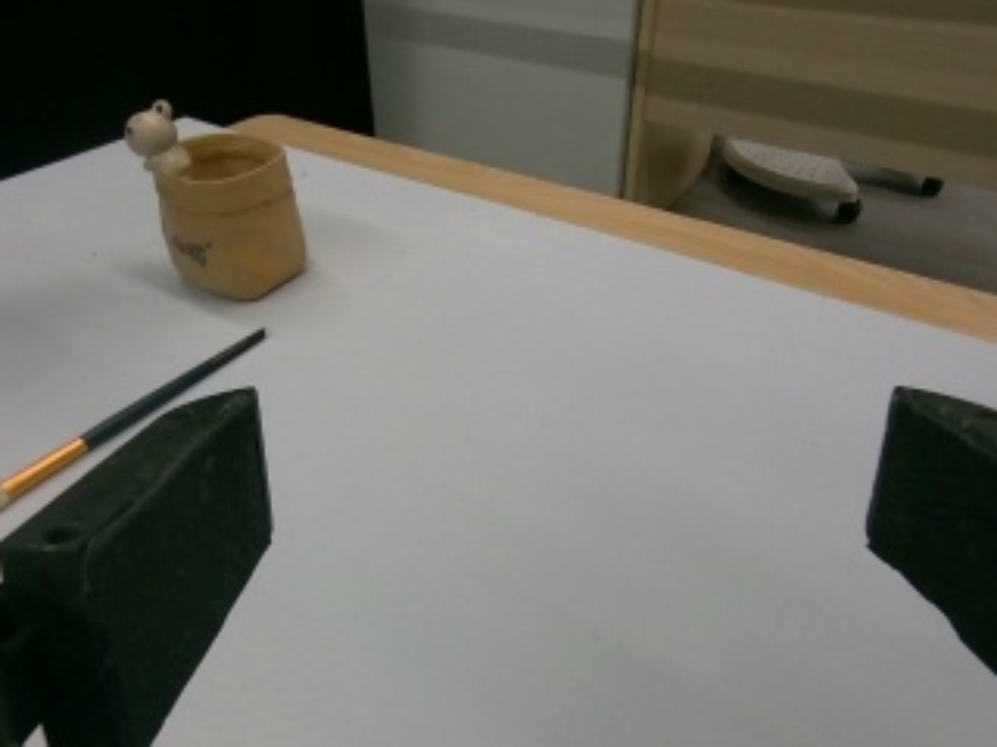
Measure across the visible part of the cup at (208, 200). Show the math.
Physical size ~ 7.8 cm
Edge pixels: (159, 219), (287, 170)
Apparent size = sqrt((287 - 159)**2 + (219 - 170)**2) = 137 px
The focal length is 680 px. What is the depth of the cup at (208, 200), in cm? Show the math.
Depth = focal length * physical size / apparent size = 680 * 7.8 / 137 = 38.7 cm
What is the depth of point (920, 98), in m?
1.18
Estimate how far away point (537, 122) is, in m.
1.61
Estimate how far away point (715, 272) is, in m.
0.42
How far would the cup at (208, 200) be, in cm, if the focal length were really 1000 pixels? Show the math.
Depth = focal length * physical size / apparent size = 1000 * 7.8 / 137 = 56.9 cm
